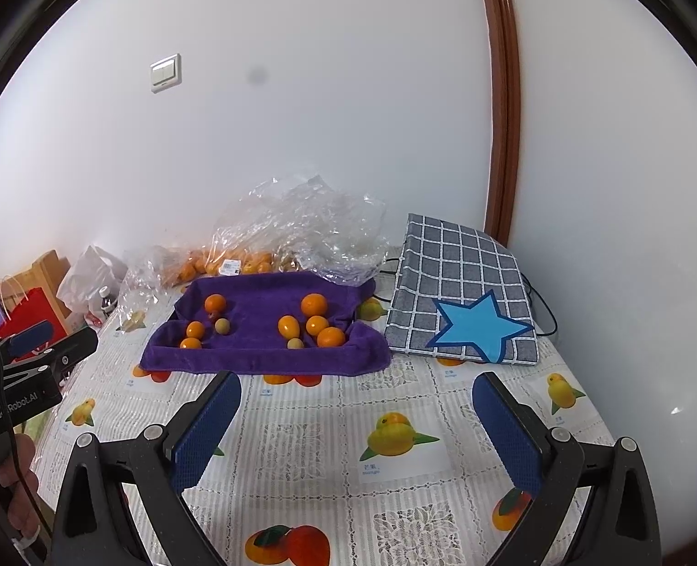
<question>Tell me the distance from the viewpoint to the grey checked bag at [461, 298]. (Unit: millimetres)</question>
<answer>Approximately 451 mm.</answer>
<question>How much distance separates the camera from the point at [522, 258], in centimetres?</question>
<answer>Around 59.2 cm.</answer>
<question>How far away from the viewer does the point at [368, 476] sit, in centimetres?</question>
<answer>The point at [368, 476] sits about 24.0 cm away.</answer>
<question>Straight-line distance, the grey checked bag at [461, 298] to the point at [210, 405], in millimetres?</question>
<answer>About 441 mm apart.</answer>
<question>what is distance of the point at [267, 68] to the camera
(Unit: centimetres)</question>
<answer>47.9 cm or so.</answer>
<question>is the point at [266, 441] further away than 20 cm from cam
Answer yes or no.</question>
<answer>Yes</answer>
